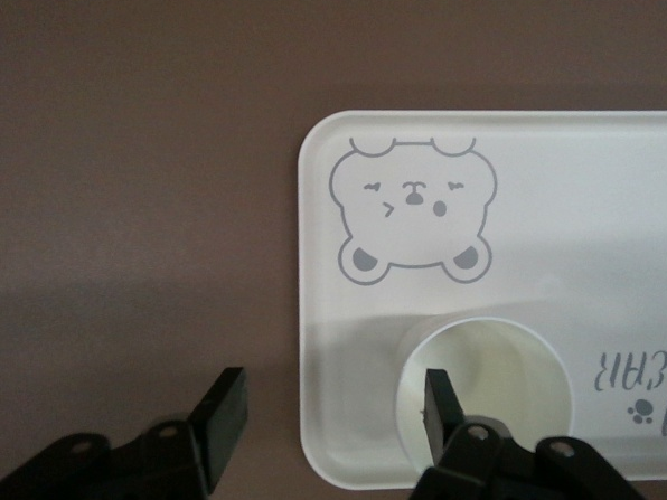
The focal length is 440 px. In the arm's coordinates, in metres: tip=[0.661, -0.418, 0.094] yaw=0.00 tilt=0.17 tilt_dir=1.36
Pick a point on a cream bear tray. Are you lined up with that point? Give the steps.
Cream bear tray: at (526, 253)
Spot straight below the gripper: (339, 355)
Offset right in the image ≈ 0.118 m
Offset up in the image ≈ 0.059 m
Image right, in the arm's axes = (cos(yaw), sin(yaw)) = (cos(0.00), sin(0.00)) = (1.000, 0.000)
Image up, in the arm's axes = (-sin(yaw), cos(yaw)) = (0.000, 1.000)
Move = offset right × image right + offset up × image up = 0.118 × (1.000, 0.000) + 0.059 × (0.000, 1.000) = (0.118, 0.059) m
New position = tip + move = (0.661, -0.418) + (0.118, 0.059) = (0.779, -0.359) m
Distance to move = √(0.118² + 0.059²) = 0.132 m
Lined up (within 0.02 m)? 0.132 ≥ 0.02, so no
